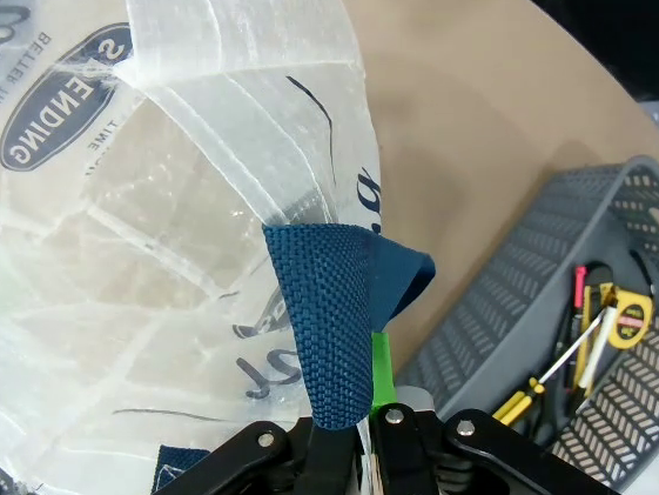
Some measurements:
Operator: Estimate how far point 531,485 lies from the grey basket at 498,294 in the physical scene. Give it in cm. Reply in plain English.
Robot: As the crow flies, the grey basket at 498,294 to point 531,485 is 24.5 cm.
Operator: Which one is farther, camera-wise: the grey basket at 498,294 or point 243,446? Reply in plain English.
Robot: Of the grey basket at 498,294 and point 243,446, the more remote from the camera is the grey basket at 498,294.
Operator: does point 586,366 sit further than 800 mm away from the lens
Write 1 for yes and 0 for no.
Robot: 0
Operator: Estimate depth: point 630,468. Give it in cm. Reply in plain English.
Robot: From where the picture was taken, point 630,468 is about 27.5 cm away.
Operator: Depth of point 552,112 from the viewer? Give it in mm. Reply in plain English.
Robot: From the viewpoint of this photo, point 552,112 is 350 mm away.
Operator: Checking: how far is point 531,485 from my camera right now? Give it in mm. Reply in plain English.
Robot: The distance from the camera to point 531,485 is 74 mm.
